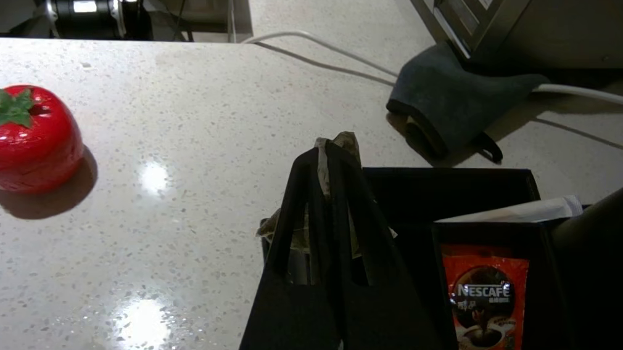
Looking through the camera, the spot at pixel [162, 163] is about 33.7 cm away.
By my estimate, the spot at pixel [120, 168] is 32.8 cm from the camera.
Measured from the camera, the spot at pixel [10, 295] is 25.7 cm away.
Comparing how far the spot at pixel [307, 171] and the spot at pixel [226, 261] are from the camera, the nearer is the spot at pixel [307, 171].
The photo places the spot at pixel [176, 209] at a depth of 31.4 cm.
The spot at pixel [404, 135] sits 40.8 cm from the camera.
